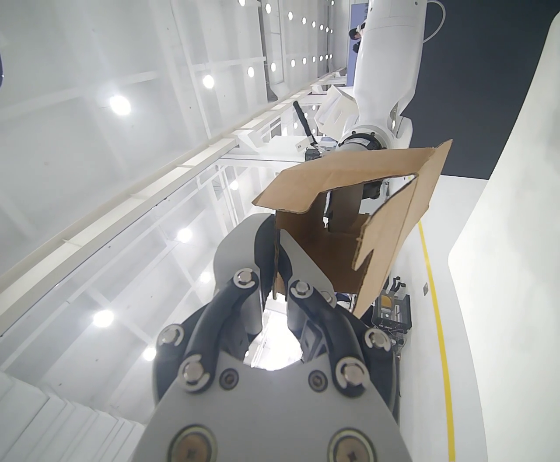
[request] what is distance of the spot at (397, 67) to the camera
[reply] Approximately 11.3 in
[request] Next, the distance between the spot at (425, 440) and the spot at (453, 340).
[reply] Approximately 33.8 in
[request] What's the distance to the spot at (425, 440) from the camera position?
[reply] Approximately 59.1 in
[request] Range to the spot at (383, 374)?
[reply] Approximately 2.4 in
